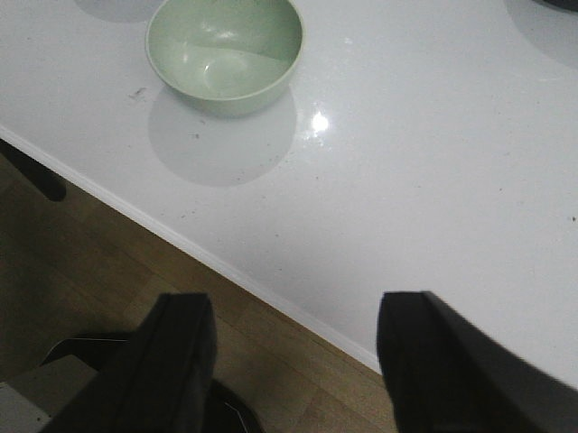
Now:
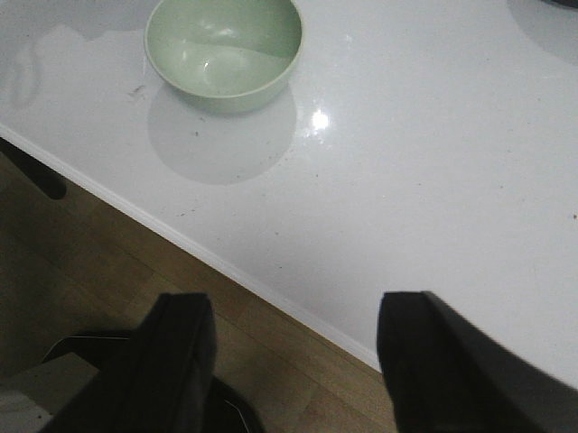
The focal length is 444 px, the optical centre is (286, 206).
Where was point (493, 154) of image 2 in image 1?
[492, 157]
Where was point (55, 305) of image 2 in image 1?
[54, 307]
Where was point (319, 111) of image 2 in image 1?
[319, 113]
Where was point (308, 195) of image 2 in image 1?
[308, 197]
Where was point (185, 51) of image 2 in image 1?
[186, 54]
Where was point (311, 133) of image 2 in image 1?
[311, 136]
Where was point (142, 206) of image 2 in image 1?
[142, 207]
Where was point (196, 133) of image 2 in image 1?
[196, 136]
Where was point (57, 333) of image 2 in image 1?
[56, 335]
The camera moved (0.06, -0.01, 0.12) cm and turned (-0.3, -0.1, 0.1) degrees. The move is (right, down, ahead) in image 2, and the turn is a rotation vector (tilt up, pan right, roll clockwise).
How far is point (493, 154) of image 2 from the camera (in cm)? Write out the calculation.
Match in image 1: (492, 157)
Lens distortion: small
Without the rotation = (492, 157) rotated by (0.3, 0.1, -0.1) degrees = (493, 154)
Shift in x = 493 − 493 = 0 px, too small to triangulate
Depth by eye ≈ 40.1 cm
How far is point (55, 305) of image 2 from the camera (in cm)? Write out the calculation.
Match in image 1: (54, 307)
Lens distortion: small
Without the rotation = (54, 307) rotated by (0.3, 0.1, -0.1) degrees = (55, 305)
Shift in x = 55 − 55 = 0 px, too small to triangulate
Depth by eye ≈ 112.6 cm
